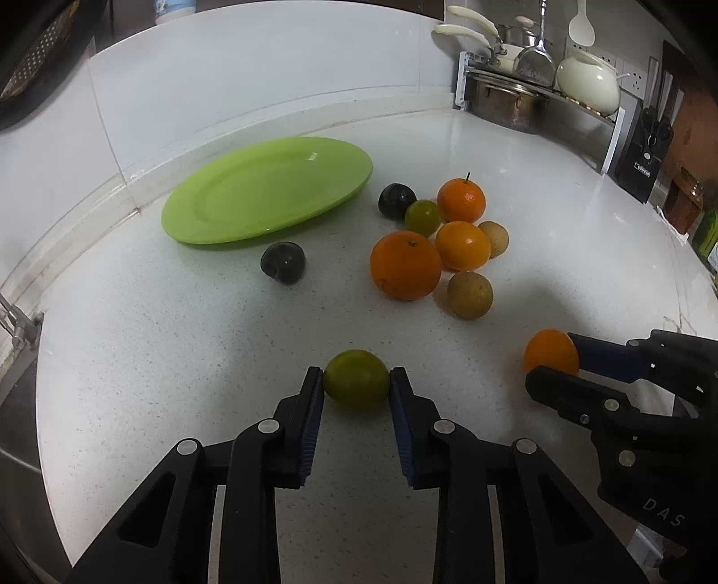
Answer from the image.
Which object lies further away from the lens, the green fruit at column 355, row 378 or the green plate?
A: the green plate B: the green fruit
A: the green plate
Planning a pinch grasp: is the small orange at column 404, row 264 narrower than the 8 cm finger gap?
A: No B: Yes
B: Yes
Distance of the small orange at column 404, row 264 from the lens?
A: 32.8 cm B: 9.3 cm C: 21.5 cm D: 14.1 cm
D: 14.1 cm
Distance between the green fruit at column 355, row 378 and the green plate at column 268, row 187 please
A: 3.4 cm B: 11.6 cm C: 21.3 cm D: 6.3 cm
C: 21.3 cm
